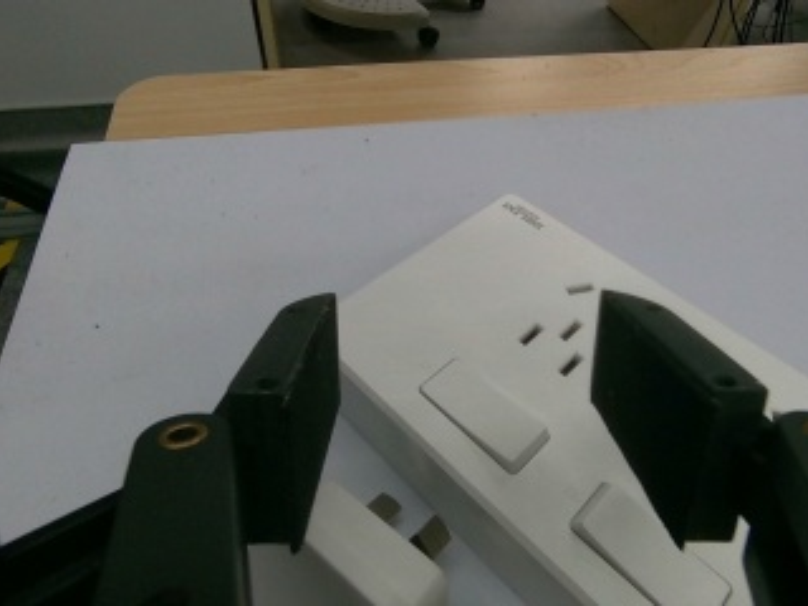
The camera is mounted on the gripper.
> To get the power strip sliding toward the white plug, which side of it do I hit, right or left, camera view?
right
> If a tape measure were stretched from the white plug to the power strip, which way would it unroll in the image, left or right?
right
